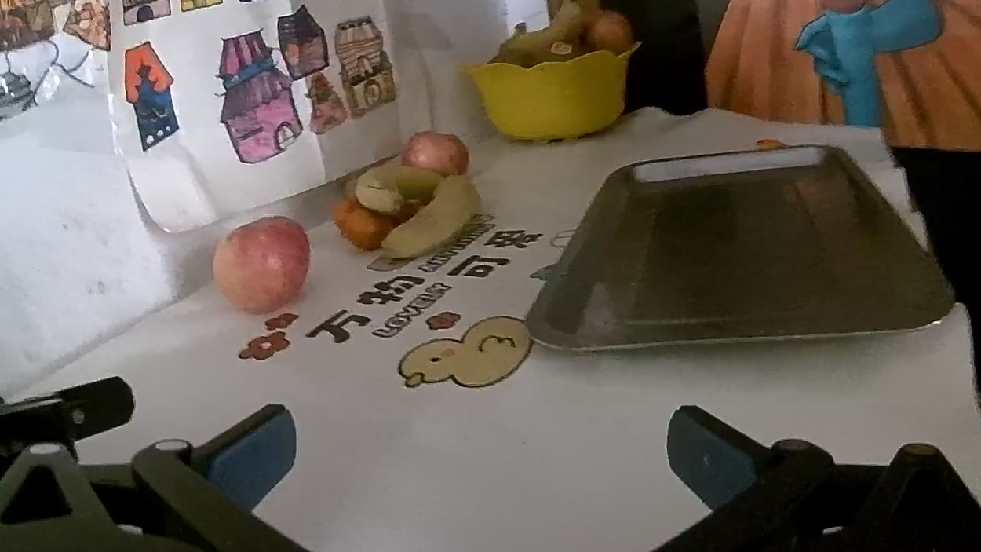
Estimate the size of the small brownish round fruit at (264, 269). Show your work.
Real size ≈ 5.7 cm
Edges: (247, 223), (279, 306)
Size in the image = √((279 - 247)² + (306 - 223)²) = 89 px
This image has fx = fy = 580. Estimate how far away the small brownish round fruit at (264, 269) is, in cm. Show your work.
Distance = focal length × real size / size in the image = 580 × 5.7 / 89 = 37.1 cm
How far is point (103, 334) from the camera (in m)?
0.36
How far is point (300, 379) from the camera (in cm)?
28.1
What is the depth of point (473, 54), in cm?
72.9
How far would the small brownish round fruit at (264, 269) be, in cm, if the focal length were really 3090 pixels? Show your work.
Distance = focal length × real size / size in the image = 3090 × 5.7 / 89 = 197.9 cm
